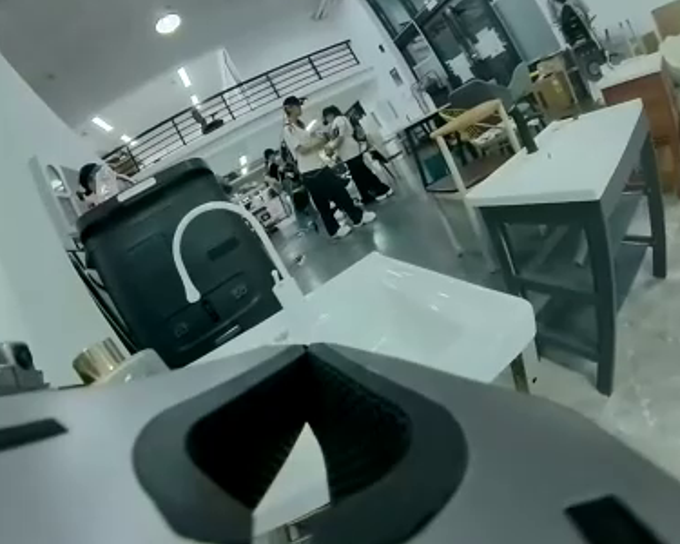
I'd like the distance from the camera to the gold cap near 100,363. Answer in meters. 0.122 m
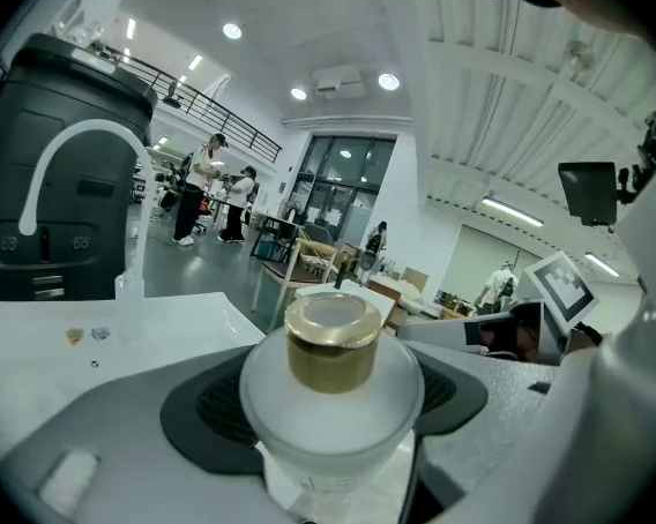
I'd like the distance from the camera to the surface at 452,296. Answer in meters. 3.695 m
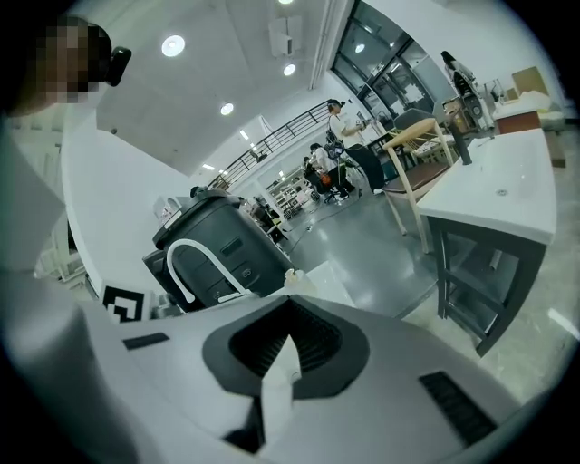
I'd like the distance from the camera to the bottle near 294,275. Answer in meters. 0.355 m
